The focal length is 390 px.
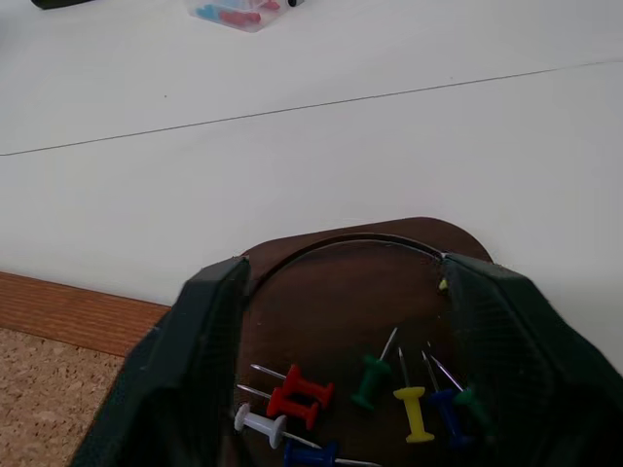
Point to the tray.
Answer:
(360, 293)

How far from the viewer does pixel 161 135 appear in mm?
201

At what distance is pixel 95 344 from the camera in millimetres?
120

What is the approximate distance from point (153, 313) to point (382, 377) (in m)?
0.07

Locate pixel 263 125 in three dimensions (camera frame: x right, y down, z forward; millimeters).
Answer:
(-22, -55, 195)

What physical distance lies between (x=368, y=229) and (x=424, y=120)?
0.246 ft

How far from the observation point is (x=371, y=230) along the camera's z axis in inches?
5.41

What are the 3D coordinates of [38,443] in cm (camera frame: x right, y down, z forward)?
(-7.3, 5.7, 10.4)

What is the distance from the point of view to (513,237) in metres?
0.13

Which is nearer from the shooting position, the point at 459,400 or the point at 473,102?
the point at 459,400

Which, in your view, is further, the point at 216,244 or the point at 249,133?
the point at 249,133

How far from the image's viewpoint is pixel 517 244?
13.1 centimetres

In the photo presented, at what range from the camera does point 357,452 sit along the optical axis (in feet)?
0.33

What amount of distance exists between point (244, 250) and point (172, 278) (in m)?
0.03

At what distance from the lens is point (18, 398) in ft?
0.37

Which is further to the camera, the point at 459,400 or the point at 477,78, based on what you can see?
the point at 477,78

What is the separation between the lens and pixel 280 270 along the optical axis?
0.13 m

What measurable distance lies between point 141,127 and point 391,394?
18.3 cm
